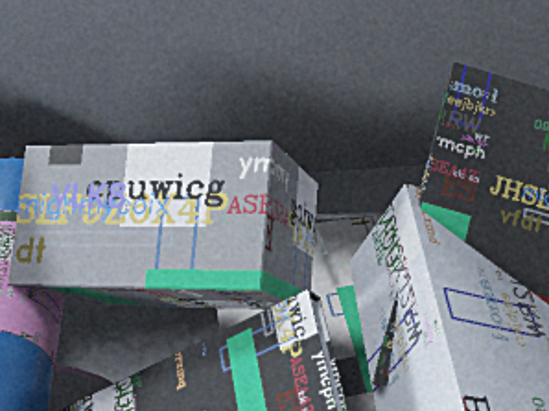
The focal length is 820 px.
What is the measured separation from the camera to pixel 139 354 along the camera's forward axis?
558 millimetres

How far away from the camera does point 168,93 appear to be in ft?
1.816

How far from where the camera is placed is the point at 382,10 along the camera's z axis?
495 millimetres

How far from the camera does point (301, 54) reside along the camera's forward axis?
0.525 meters

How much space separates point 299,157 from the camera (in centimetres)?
61.5

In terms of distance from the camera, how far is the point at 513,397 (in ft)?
1.092

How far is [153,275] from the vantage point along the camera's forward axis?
0.373m

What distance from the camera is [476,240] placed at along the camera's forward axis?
1.302ft
